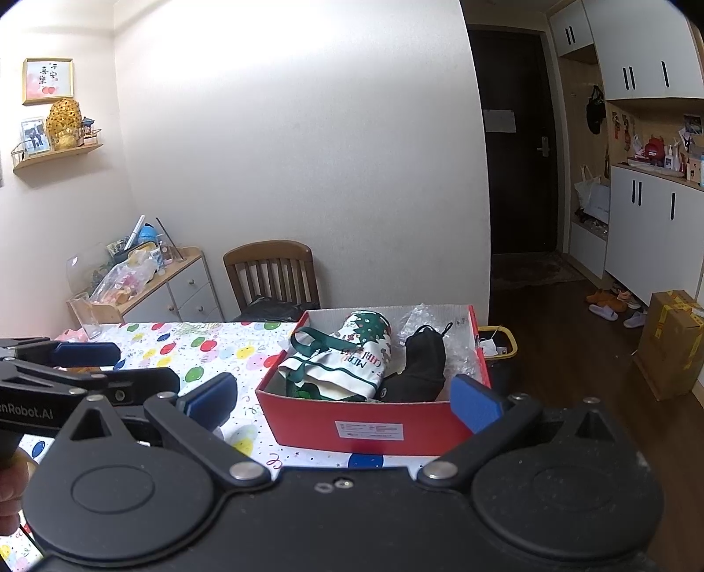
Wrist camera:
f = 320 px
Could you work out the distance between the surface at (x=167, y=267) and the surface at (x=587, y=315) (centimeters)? 247.5 centimeters or so.
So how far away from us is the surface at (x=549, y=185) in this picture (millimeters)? Its depth is about 2425 millimeters.
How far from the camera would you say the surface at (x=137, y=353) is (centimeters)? 73.0 centimeters from the camera.
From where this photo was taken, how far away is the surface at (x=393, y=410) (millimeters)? It's 341 millimeters away.
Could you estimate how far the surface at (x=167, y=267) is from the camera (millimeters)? Maybe 1321 millimeters.
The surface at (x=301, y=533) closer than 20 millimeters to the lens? Nope
